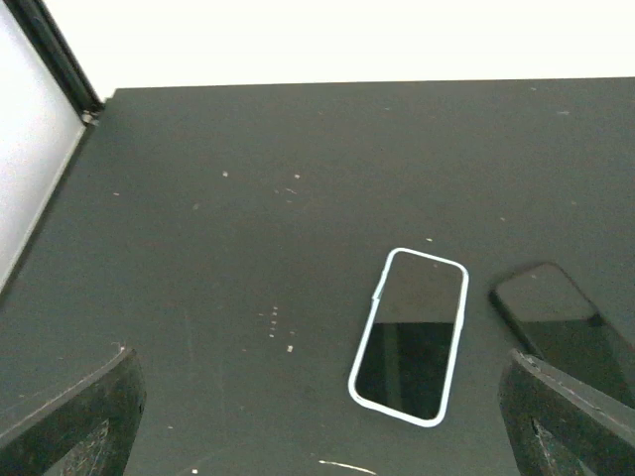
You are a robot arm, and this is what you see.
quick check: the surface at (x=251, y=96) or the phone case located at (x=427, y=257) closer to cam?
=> The phone case located at (x=427, y=257)
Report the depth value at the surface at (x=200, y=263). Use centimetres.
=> Around 39.2 cm
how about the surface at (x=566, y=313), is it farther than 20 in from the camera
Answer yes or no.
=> No
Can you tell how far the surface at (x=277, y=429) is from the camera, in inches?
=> Around 11.9 in
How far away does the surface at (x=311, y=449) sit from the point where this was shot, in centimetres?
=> Around 29.4 cm
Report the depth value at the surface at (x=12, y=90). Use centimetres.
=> Around 45.7 cm
